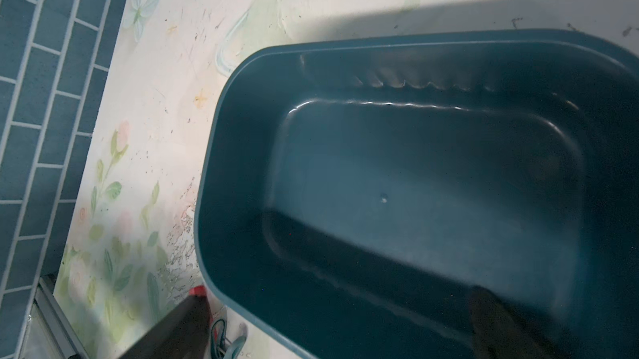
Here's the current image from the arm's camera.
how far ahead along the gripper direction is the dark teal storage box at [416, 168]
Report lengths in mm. 104
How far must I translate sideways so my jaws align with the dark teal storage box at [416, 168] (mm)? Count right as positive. 60
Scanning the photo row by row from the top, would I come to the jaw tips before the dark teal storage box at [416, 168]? no
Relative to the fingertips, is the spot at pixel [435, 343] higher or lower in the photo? lower
